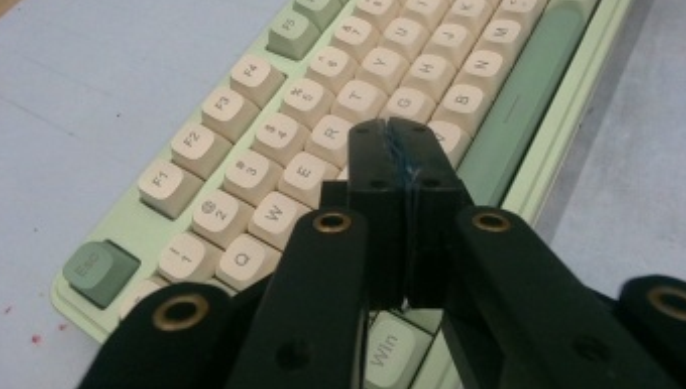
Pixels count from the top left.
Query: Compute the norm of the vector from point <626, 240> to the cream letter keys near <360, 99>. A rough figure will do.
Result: 110 millimeters
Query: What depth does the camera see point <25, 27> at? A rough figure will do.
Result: 315 millimeters
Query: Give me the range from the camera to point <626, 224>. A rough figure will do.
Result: 154 millimeters
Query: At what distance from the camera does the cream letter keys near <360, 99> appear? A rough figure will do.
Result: 170 millimeters
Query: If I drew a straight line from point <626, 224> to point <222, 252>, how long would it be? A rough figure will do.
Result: 145 millimeters
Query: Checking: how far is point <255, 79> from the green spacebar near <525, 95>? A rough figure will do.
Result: 106 millimeters
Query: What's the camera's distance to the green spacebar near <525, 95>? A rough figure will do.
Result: 157 millimeters
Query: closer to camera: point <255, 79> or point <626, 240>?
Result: point <626, 240>
